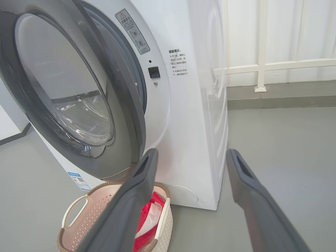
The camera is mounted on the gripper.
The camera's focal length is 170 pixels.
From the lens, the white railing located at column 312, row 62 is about 78.6 cm away.
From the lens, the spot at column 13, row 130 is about 133.7 cm away.
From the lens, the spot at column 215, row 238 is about 43.1 cm away.
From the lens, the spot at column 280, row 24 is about 77.5 cm away.
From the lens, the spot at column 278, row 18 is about 76.7 cm away.
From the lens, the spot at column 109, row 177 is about 42.5 cm away.
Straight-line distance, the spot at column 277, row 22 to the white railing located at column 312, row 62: 27.7 cm.
